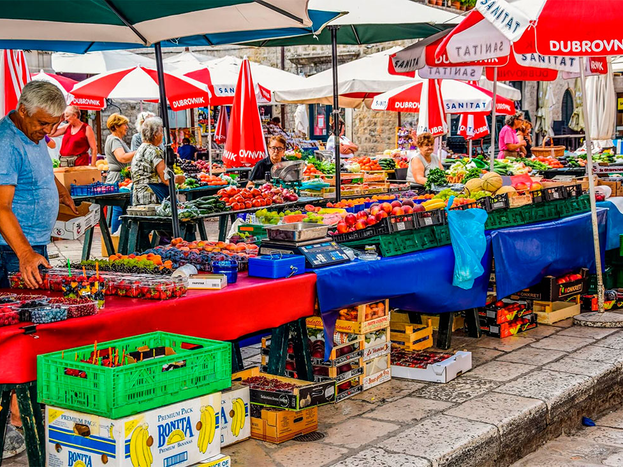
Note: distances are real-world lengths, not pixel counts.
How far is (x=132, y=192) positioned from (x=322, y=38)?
2.87 meters

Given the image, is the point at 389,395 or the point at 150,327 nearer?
the point at 150,327

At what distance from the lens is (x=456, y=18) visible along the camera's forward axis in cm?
955

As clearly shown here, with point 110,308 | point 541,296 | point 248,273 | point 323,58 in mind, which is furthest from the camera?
point 323,58

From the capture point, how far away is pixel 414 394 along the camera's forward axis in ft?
17.8

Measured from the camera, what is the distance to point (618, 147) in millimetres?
17519

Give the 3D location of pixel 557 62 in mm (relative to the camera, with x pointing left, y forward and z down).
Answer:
(-2658, 9089, -1845)

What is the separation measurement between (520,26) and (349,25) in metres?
2.79

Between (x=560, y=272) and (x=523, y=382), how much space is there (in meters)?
2.27

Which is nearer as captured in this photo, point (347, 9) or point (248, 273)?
point (248, 273)

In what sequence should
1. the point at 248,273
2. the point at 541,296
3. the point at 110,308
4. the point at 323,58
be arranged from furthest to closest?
the point at 323,58, the point at 541,296, the point at 248,273, the point at 110,308

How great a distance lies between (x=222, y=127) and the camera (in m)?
15.0

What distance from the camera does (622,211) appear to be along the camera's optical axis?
860 centimetres

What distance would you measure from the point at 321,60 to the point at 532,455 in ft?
77.9

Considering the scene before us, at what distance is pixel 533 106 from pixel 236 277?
25.8 metres

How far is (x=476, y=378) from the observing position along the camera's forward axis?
227 inches

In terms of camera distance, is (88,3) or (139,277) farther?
(88,3)

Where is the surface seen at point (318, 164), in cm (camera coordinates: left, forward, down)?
(-10, 1259, -103)

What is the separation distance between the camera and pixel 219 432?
3.78 metres

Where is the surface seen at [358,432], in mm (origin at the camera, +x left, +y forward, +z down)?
(-262, 4679, 1105)

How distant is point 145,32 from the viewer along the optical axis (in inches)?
241

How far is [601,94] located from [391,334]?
9.97m

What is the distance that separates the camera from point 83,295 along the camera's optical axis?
161 inches
